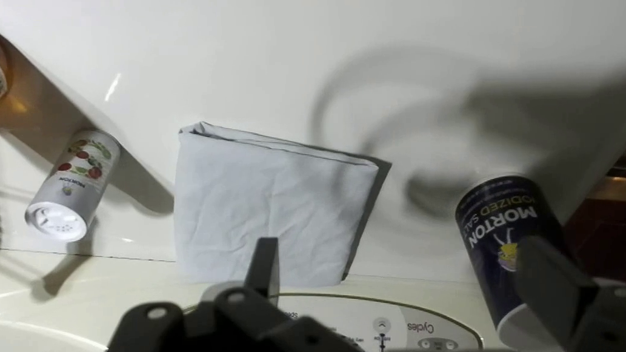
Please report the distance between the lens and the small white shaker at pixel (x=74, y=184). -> around 12.7 in
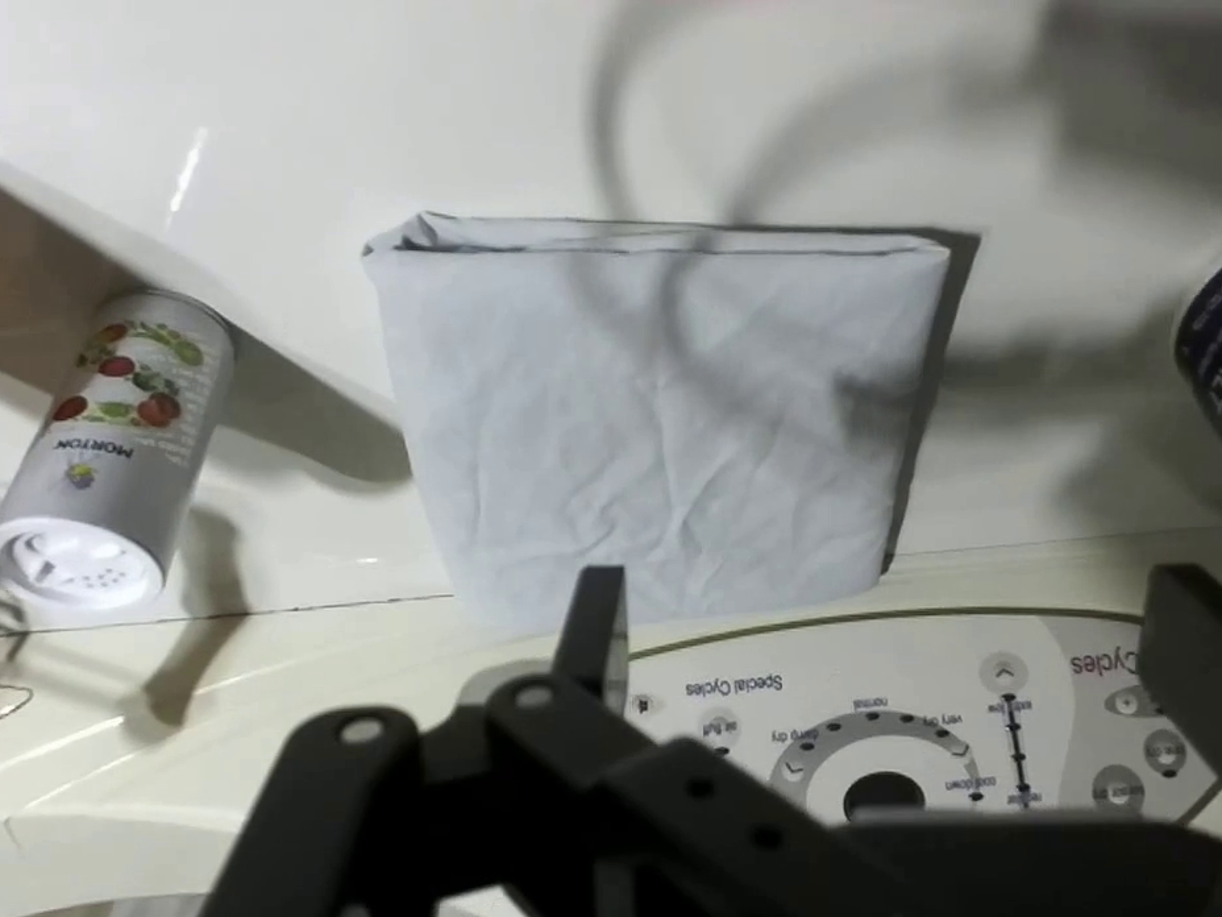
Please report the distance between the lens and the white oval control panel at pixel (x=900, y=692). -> around 16.3 in
